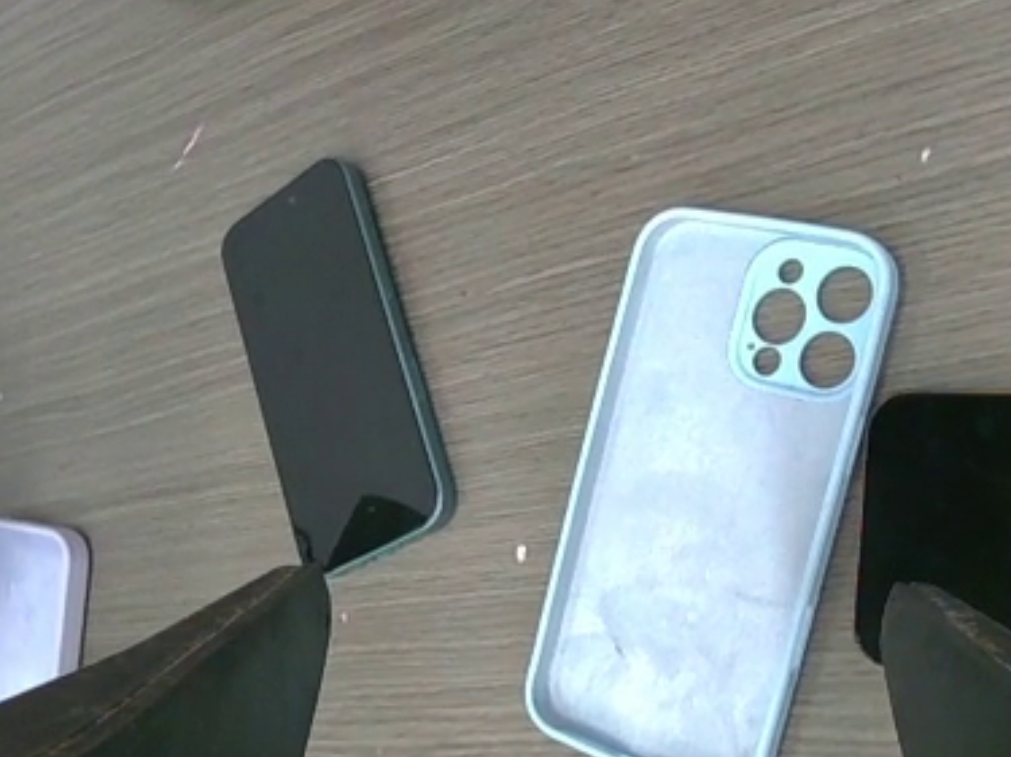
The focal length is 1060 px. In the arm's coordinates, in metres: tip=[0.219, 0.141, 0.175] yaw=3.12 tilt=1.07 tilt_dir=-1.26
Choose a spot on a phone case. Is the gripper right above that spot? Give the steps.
Phone case: pixel (718, 456)
Going straight down, the gripper lands at: (908, 601)
Gap right in the picture ~ -0.054 m
Gap up in the picture ~ 0.042 m
Picture right, in the arm's axes = (cos(yaw), sin(yaw)) = (cos(3.12), sin(3.12)) = (-1.000, 0.022)
Picture up, in the arm's axes = (-sin(yaw), cos(yaw)) = (-0.022, -1.000)
Move = gap right * picture right + gap up * picture up = -0.054 * (-1.000, 0.022) + 0.042 * (-0.022, -1.000) = (0.053, -0.043) m
New position = tip + move = (0.219, 0.141) + (0.053, -0.043) = (0.272, 0.098) m
Length of the move = sqrt(0.053**2 + (-0.043)**2) = 0.068 m
Lined up (within 0.02 m)? 0.068 >= 0.02, so no
